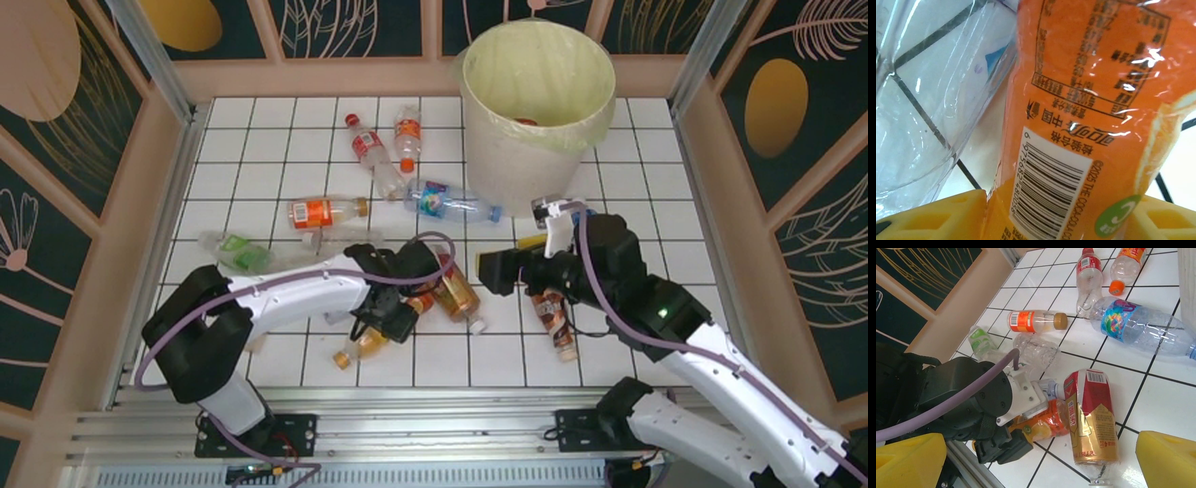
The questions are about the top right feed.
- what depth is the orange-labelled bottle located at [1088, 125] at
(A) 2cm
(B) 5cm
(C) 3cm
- (B) 5cm
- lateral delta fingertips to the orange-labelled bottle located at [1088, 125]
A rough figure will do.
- 1cm to the right
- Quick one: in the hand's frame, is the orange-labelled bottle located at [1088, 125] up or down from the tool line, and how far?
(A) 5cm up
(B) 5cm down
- (A) 5cm up
